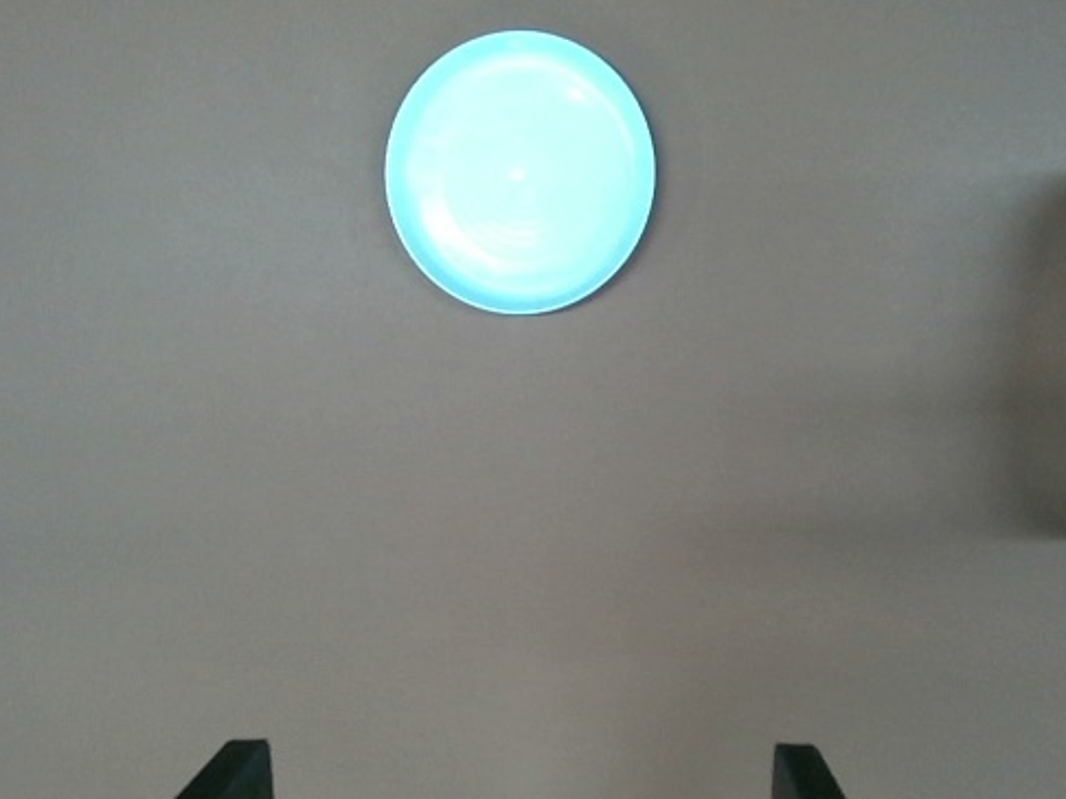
> How wide is the light blue plate located at <520, 154>, so I know how far to open the claw?
A) 337 millimeters
B) 101 millimeters
C) 185 millimeters
D) 56 millimeters
C
> Range to the light blue plate located at <520, 154>?
A) 1185 millimeters
B) 588 millimeters
B
